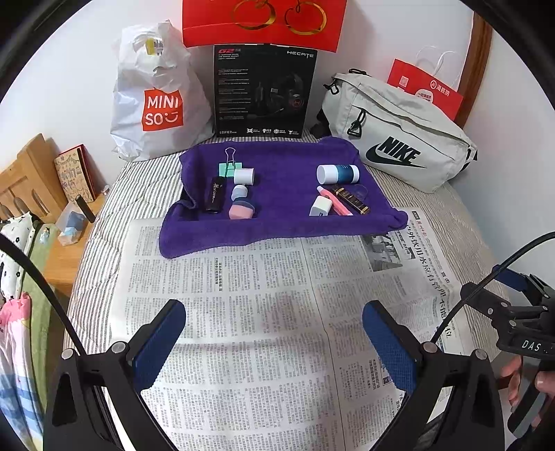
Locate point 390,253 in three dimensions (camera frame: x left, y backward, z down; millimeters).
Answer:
(-187, -305, 20)

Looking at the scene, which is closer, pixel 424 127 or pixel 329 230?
pixel 329 230

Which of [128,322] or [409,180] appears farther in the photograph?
[409,180]

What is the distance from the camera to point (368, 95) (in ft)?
1.099

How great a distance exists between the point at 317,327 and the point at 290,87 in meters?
0.453

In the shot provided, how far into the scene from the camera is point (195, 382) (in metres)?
0.180

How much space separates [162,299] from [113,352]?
196mm

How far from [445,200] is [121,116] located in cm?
79.5

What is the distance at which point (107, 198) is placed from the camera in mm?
328

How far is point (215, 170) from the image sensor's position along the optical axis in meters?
0.373

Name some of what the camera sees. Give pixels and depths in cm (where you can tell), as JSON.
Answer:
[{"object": "black stick", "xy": [214, 194], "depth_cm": 32.5}, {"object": "striped bed", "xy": [104, 222], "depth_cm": 29.8}, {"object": "wooden side table", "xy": [66, 257]}, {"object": "brown tube", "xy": [351, 198], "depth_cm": 34.7}, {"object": "small white roll", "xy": [244, 175], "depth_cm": 33.8}, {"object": "white plug", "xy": [320, 207], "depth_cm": 30.4}]

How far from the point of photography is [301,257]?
289mm

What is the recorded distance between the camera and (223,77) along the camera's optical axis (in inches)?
13.14

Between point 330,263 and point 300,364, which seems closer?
point 300,364

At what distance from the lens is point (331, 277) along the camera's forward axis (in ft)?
0.901

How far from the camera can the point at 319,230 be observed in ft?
0.978

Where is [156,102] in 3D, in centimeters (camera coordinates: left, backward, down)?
(22.0, -28.9, -25.8)

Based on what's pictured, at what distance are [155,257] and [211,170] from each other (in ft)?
0.635
